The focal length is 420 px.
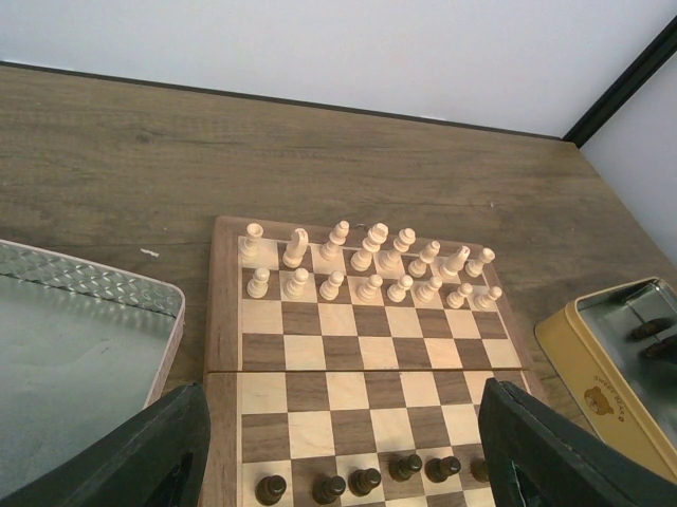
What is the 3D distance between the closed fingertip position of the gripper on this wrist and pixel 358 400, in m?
0.220

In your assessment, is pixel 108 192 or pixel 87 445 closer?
pixel 87 445

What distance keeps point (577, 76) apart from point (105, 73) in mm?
716

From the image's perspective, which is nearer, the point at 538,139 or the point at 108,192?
the point at 108,192

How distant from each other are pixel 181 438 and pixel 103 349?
0.820ft

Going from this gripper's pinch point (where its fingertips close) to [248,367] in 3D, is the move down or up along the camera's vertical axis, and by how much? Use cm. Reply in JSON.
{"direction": "down", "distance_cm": 4.3}

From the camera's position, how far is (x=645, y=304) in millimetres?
487

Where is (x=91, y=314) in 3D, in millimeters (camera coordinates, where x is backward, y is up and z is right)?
(-298, -42, -183)

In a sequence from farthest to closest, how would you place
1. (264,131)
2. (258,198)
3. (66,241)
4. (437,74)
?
1. (437,74)
2. (264,131)
3. (258,198)
4. (66,241)

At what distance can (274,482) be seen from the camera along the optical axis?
232 millimetres

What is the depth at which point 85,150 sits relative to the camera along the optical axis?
1.272ft

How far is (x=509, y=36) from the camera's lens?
1.942 ft

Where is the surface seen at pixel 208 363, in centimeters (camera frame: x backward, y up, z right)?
(-28.4, -7.3, -9.2)

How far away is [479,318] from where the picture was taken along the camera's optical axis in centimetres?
39.3

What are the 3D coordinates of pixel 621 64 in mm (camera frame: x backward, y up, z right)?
(-699, 329, 476)

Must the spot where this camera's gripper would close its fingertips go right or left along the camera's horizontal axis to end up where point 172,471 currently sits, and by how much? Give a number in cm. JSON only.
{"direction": "left", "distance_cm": 3.3}

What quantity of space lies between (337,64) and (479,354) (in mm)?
414

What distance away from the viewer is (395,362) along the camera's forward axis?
13.11 inches

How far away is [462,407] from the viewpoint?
0.330 m

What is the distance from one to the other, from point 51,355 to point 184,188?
187mm

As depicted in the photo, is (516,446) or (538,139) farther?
(538,139)

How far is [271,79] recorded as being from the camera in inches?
21.54

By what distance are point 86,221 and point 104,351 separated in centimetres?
12.2

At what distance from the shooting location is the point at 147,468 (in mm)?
67

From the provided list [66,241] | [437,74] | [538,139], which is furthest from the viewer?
[538,139]

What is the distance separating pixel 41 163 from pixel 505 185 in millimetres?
557

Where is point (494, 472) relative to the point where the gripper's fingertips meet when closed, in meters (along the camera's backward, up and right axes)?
(0.009, -0.011, 0.031)
